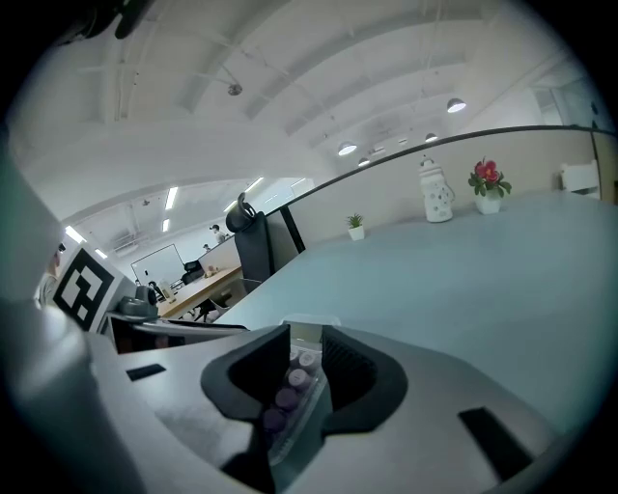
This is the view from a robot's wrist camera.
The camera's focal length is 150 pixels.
viewer distance to the spot at pixel (373,222)	56.6 cm
Euclidean the spot at pixel (373,222)–the spot at pixel (257,187)	537.0 cm
distance from the spot at pixel (402,212) to the spot at pixel (290,282)	47.8 cm
measured distance the spot at pixel (389,332) to the spot at pixel (321,179)	533.4 cm
depth at the spot at pixel (389,332)	14.5 cm
farther from viewpoint the spot at pixel (309,128) vs the spot at pixel (402,212)	The spot at pixel (309,128)
the spot at pixel (290,282) depth (from camera)	39.9 cm
